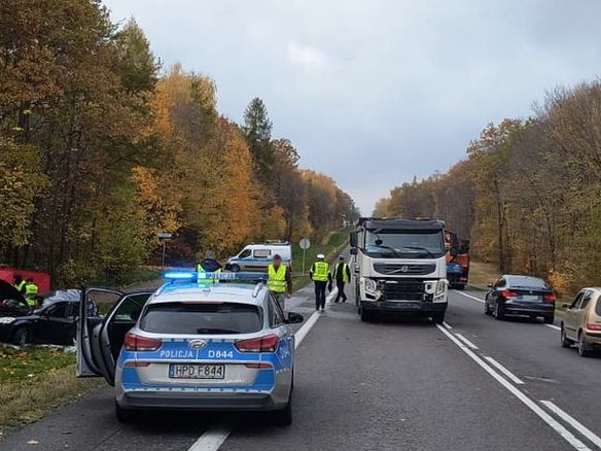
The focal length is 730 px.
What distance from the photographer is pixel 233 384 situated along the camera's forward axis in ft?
25.2

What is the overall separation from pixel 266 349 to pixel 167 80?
6028cm

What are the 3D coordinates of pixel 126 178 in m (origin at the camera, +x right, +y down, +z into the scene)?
(-7.52, -2.04, 32.06)

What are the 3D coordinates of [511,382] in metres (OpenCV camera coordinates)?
(3.39, 2.51, 11.69)

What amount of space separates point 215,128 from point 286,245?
27.0 meters

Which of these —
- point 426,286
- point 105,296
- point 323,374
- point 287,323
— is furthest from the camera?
point 105,296

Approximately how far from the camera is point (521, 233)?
64319mm

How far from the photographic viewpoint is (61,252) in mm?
29353

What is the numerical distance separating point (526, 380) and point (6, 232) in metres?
16.4

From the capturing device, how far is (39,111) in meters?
24.4

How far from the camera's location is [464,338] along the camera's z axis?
725 inches

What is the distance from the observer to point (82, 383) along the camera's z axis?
35.3 ft

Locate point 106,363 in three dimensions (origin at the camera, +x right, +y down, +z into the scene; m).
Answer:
(-2.33, 1.66, 9.02)

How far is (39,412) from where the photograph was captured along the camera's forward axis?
8.81 metres

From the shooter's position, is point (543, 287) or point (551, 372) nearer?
point (551, 372)

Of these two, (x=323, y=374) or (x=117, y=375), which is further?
(x=323, y=374)

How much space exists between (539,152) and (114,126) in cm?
3600

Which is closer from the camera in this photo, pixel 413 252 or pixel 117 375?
pixel 117 375

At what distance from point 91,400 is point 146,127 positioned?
22833 millimetres

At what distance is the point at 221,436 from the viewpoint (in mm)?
7773

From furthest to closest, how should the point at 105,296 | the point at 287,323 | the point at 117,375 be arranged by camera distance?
the point at 105,296 > the point at 287,323 > the point at 117,375

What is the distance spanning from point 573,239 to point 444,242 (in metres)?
27.0

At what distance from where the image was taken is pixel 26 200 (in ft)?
72.9
